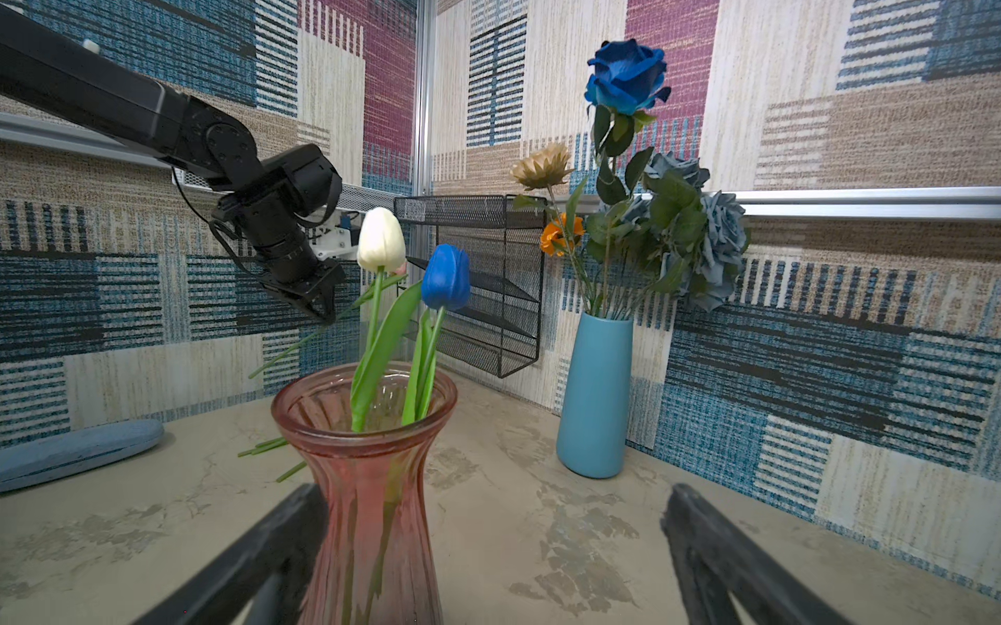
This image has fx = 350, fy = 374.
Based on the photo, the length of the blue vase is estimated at 0.211 m.
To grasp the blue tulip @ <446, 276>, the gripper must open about 0.032 m.
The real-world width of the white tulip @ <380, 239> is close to 0.030 m.
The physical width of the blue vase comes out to 0.088 m.
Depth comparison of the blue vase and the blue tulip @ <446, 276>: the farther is the blue vase.
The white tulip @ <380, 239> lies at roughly 0.246 m from the camera.
